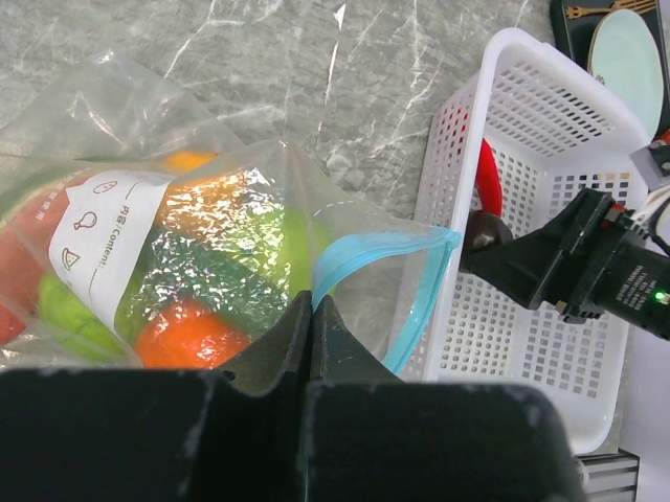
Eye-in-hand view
Prompt: In this picture, how far from the camera is the spot at pixel (664, 195)?
(1) 31 centimetres (2) 138 centimetres (3) 292 centimetres (4) 65 centimetres
Response: (1)

Prompt: Compared with the spot at pixel (355, 361), is the spot at pixel (669, 319) farther from the camera?
(1) Yes (2) No
Response: (1)

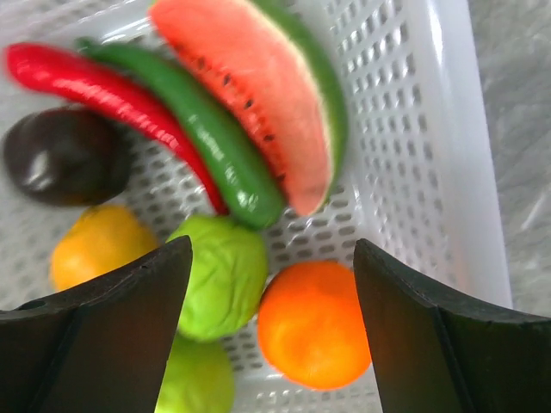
Prompt: In this picture, how far from the camera is the spot at pixel (114, 313)?
(1) 5 centimetres (2) 8 centimetres
Response: (2)

Prompt: Compared with the spot at pixel (22, 142), is the spot at pixel (291, 400) farther from the camera?
(1) No (2) Yes
Response: (2)

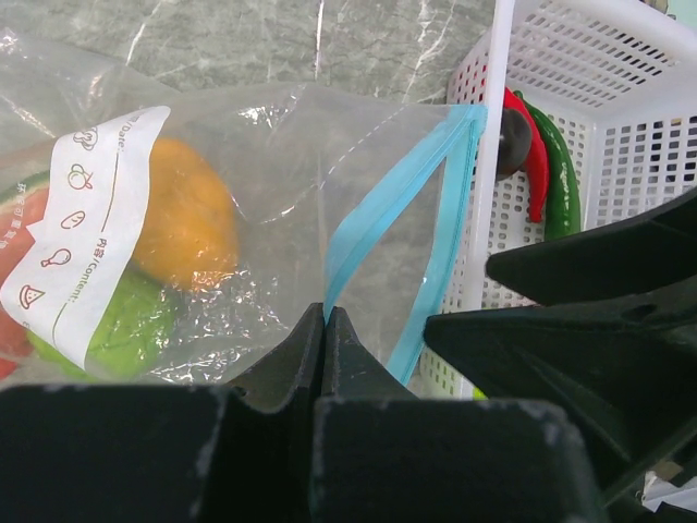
Prompt: In this picture, how far from the camera is the spot at pixel (655, 379)?
(1) 12 centimetres (2) 23 centimetres (3) 6 centimetres (4) 44 centimetres
Response: (1)

Prompt: Compared with the spot at pixel (455, 365), is the spot at pixel (650, 45) farther from the camera?
(1) No (2) Yes
Response: (2)

